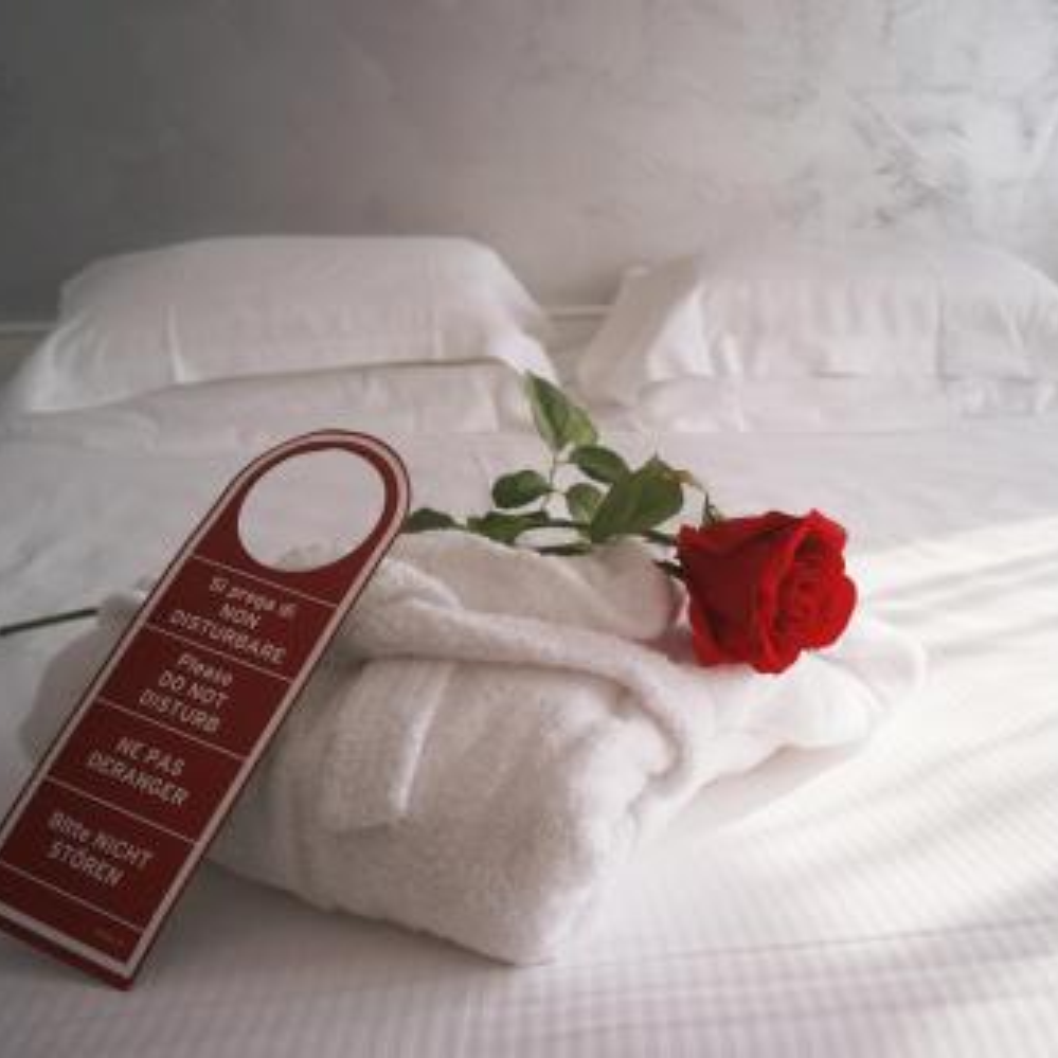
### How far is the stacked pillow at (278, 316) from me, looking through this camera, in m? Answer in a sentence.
The z-distance from the camera to the stacked pillow at (278, 316) is 1.81 m.

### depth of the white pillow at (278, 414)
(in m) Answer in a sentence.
The z-distance from the camera to the white pillow at (278, 414) is 1.78 m.

